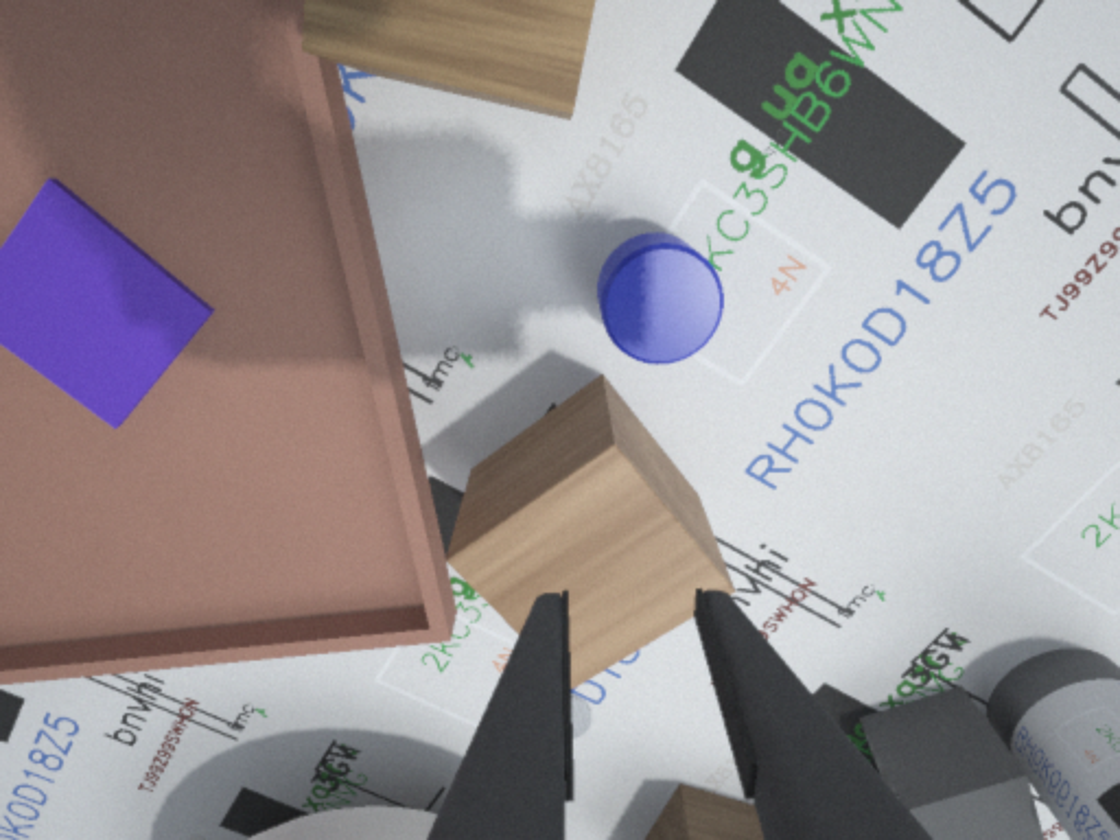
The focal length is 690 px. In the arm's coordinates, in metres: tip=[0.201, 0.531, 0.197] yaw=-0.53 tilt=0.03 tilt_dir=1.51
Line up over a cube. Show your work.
Cube: pixel (589, 530)
Spot straight below the gripper: (596, 366)
Gap right in the picture ~ -0.004 m
Gap up in the picture ~ -0.024 m
Picture right, in the arm's axes = (cos(yaw), sin(yaw)) = (cos(-0.53), sin(-0.53)) = (0.863, -0.506)
Picture up, in the arm's axes = (-sin(yaw), cos(yaw)) = (0.506, 0.863)
Move = gap right * picture right + gap up * picture up = -0.004 * (0.863, -0.506) + (-0.024) * (0.506, 0.863) = (-0.016, -0.019) m
New position = tip + move = (0.201, 0.531) + (-0.016, -0.019) = (0.185, 0.512) m
Length of the move = sqrt((-0.016)**2 + (-0.019)**2) = 0.025 m
Already lined up (within 0.02 m)? 0.025 >= 0.02, so no
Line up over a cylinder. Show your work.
Cylinder: pixel (659, 298)
Spot straight below the gripper: (596, 366)
Gap right in the picture ~ 0.014 m
Gap up in the picture ~ 0.025 m
Picture right, in the arm's axes = (cos(yaw), sin(yaw)) = (cos(-0.53), sin(-0.53)) = (0.863, -0.506)
Picture up, in the arm's axes = (-sin(yaw), cos(yaw)) = (0.506, 0.863)
Move = gap right * picture right + gap up * picture up = 0.014 * (0.863, -0.506) + 0.025 * (0.506, 0.863) = (0.025, 0.014) m
New position = tip + move = (0.201, 0.531) + (0.025, 0.014) = (0.226, 0.545) m
Length of the move = sqrt(0.025**2 + 0.014**2) = 0.029 m
Already lined up (within 0.02 m)? 0.029 >= 0.02, so no
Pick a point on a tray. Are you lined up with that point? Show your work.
Tray: pixel (254, 403)
Spot straight below the gripper: (596, 366)
Gap right in the picture ~ -0.101 m
Gap up in the picture ~ -0.009 m
Picture right, in the arm's axes = (cos(yaw), sin(yaw)) = (cos(-0.53), sin(-0.53)) = (0.863, -0.506)
Picture up, in the arm's axes = (-sin(yaw), cos(yaw)) = (0.506, 0.863)
Move = gap right * picture right + gap up * picture up = -0.101 * (0.863, -0.506) + (-0.009) * (0.506, 0.863) = (-0.092, 0.043) m
New position = tip + move = (0.201, 0.531) + (-0.092, 0.043) = (0.109, 0.574) m
Length of the move = sqrt((-0.092)**2 + 0.043**2) = 0.102 m
Lined up (within 0.02 m)? 0.102 >= 0.02, so no
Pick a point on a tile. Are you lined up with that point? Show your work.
Tile: pixel (90, 305)
Spot straight below the gripper: (596, 366)
Gap right in the picture ~ -0.139 m
Gap up in the picture ~ 0.020 m
Picture right, in the arm's axes = (cos(yaw), sin(yaw)) = (cos(-0.53), sin(-0.53)) = (0.863, -0.506)
Picture up, in the arm's axes = (-sin(yaw), cos(yaw)) = (0.506, 0.863)
Move = gap right * picture right + gap up * picture up = -0.139 * (0.863, -0.506) + 0.020 * (0.506, 0.863) = (-0.110, 0.088) m
New position = tip + move = (0.201, 0.531) + (-0.110, 0.088) = (0.091, 0.619) m
Length of the move = sqrt((-0.110)**2 + 0.088**2) = 0.141 m
Lined up (within 0.02 m)? 0.141 >= 0.02, so no
